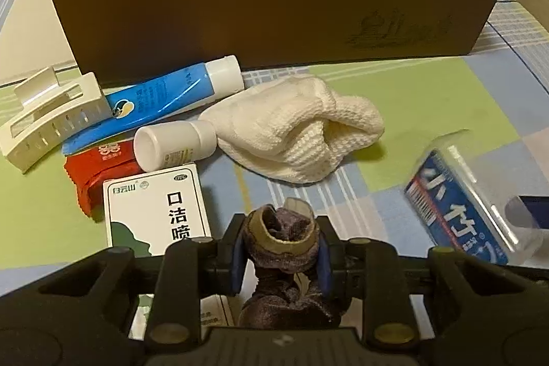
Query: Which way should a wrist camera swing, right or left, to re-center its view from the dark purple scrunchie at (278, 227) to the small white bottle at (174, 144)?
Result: left
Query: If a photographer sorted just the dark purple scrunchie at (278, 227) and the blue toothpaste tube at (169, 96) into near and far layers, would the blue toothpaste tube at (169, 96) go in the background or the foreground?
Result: the background
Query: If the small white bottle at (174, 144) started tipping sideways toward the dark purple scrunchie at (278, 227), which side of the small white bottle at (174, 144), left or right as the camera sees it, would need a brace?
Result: right
